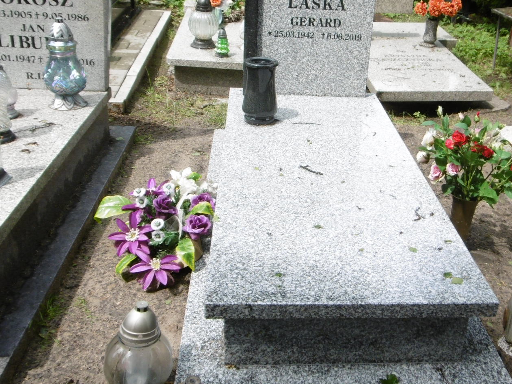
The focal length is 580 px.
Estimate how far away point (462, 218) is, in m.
2.36
